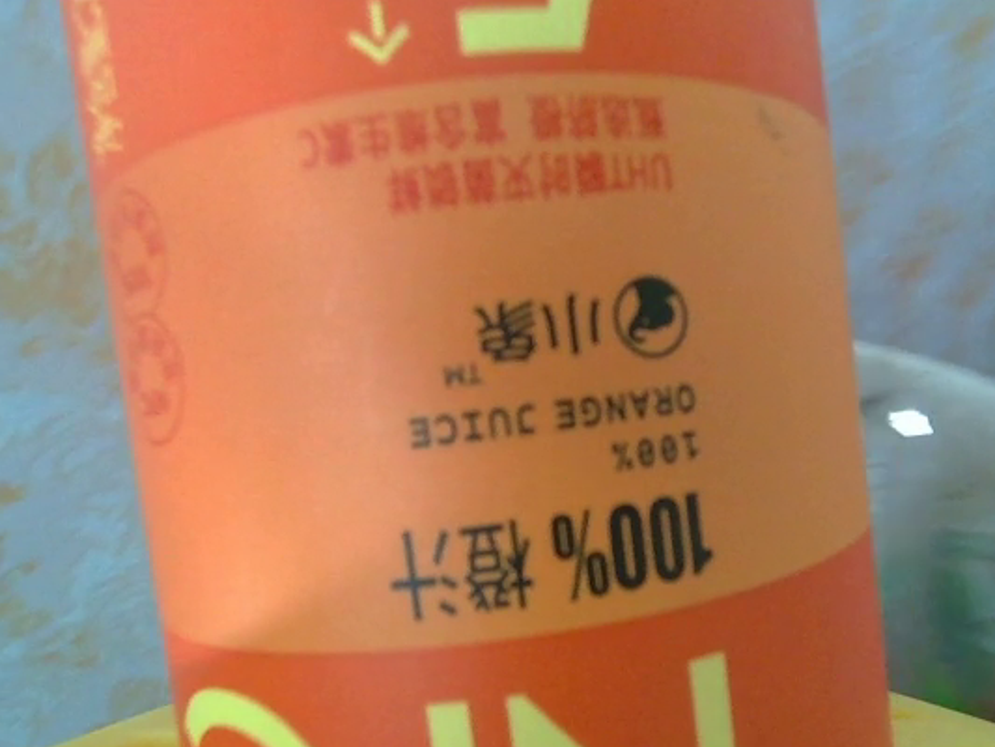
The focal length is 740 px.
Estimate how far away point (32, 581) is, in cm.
22.2
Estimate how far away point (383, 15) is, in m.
0.05
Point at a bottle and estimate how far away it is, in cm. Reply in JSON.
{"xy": [478, 277], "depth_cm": 4.9}
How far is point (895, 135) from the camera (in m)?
0.33
